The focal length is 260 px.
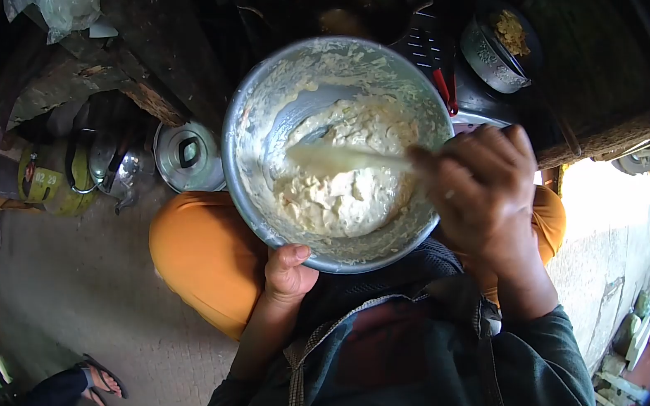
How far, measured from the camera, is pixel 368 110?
307 millimetres

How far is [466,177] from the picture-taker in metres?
0.13

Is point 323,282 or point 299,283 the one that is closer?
point 299,283

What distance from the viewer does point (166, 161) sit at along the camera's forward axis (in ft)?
1.83

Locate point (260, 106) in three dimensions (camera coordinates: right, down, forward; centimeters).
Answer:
(-6.7, -10.2, 25.0)

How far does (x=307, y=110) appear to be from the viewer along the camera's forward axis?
296mm

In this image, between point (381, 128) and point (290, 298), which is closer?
point (290, 298)

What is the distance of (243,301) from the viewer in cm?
26.4

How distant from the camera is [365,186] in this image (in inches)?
11.20

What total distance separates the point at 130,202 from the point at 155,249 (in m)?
0.45

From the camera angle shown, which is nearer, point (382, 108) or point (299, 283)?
point (299, 283)

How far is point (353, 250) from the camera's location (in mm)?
259

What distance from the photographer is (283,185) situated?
11.16 inches

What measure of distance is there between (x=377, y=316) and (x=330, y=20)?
0.53 m

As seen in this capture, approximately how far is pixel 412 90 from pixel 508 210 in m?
0.20

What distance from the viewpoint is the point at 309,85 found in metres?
0.28

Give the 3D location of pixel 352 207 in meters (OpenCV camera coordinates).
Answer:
(0.030, 0.005, 0.282)

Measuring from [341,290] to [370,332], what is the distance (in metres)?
0.06

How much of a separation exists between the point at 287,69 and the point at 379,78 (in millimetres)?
111

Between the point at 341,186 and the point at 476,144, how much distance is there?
0.545 ft

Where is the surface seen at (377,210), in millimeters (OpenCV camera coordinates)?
(61, 9, 289)
